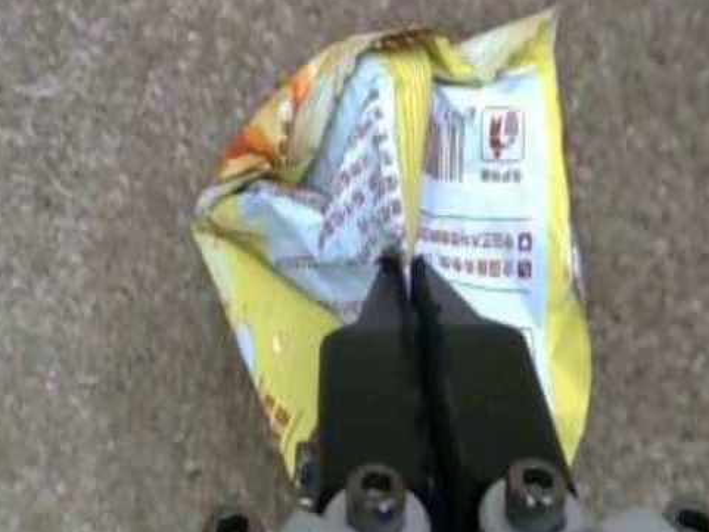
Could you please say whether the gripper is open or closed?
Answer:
Closed, or nearly so
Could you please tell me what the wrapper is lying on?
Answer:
The wrapper is lying on a speckled, brownish-grey surface.
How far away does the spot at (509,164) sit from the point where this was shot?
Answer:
Seen from the camera, the spot at (509,164) lies at a depth of 13.8 cm.
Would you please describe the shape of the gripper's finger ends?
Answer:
The gripper's fingers taper to narrow, pointed tips.
